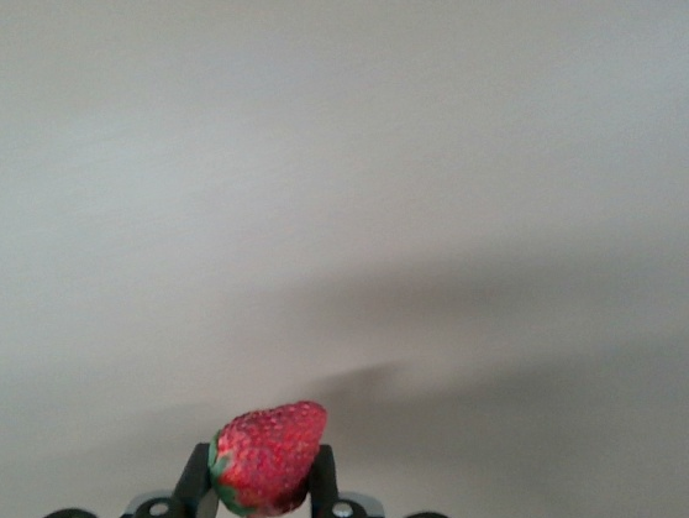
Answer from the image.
[request] Does the strawberry fit in 2 cm of space side to side?
[reply] No
[request] Camera distance of the strawberry?
[reply] 13.6 cm
